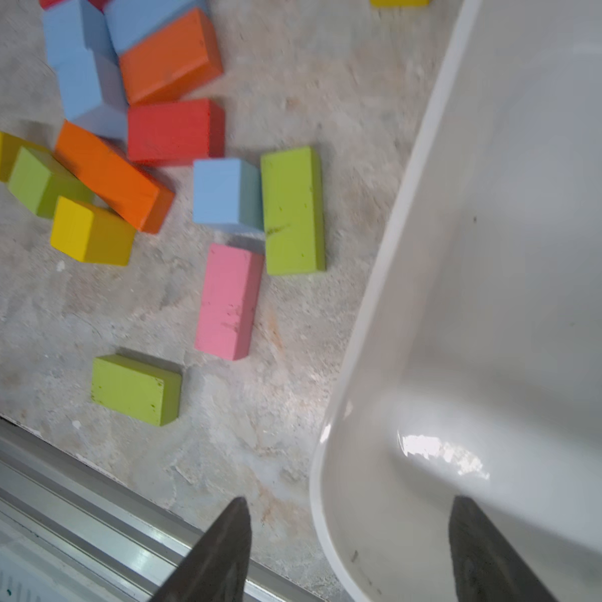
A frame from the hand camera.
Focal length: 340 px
Query: Does moving the yellow cube located at (x=92, y=235) rightward, as the camera sees it, eat into the gap between it and the green brick located at (x=292, y=168)?
Result: yes
Query: To crop this photo so the green brick located at (x=292, y=168) stays in but the yellow cube located at (x=92, y=235) is cut off, which side should I trim from, right or left?
Result: left
Query: Reading the image line by line, starting at the top like a page of text, which of the green brick located at (x=292, y=168) or the pink brick located at (x=236, y=266) comes earlier?
Result: the green brick
